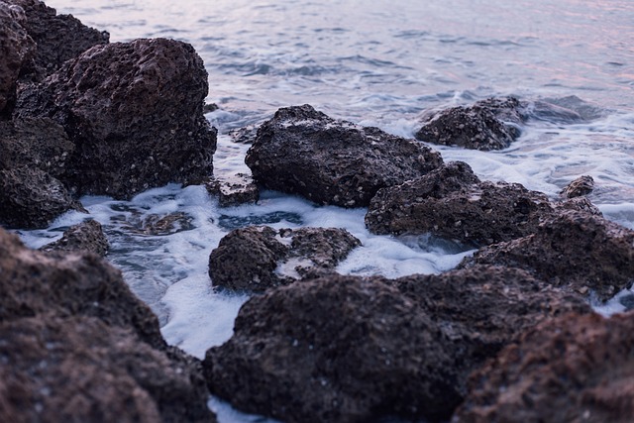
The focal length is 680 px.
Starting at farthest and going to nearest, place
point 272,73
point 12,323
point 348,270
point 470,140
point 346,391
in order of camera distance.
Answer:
point 272,73
point 470,140
point 348,270
point 346,391
point 12,323

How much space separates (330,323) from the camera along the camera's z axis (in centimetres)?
258

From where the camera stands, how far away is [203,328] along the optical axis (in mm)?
3443

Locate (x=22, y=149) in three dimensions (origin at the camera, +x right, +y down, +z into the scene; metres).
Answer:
(-1.95, -0.41, 4.54)

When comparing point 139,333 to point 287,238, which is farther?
point 287,238

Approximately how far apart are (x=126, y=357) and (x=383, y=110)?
689 centimetres

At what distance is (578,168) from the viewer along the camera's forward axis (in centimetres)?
634

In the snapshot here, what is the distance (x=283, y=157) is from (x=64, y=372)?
3305 mm

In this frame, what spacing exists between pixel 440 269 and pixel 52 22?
4.60 m

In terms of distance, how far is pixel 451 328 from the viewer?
9.05 feet

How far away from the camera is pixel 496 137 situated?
7031mm

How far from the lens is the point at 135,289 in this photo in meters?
3.87

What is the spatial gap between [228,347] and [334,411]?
1.79ft

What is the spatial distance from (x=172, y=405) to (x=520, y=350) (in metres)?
1.16

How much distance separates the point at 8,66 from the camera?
13.3ft

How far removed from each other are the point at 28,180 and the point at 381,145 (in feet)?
8.15

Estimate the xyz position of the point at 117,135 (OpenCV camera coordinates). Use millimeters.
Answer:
(-1413, -540, 4848)

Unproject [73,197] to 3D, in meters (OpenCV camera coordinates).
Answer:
(-1.77, -0.10, 4.98)

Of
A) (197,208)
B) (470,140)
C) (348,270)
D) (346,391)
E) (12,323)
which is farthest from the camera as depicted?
(470,140)

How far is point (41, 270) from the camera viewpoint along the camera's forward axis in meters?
2.40

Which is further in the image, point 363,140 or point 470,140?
point 470,140

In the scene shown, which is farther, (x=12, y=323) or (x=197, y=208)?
(x=197, y=208)

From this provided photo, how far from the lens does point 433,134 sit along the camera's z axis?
701cm
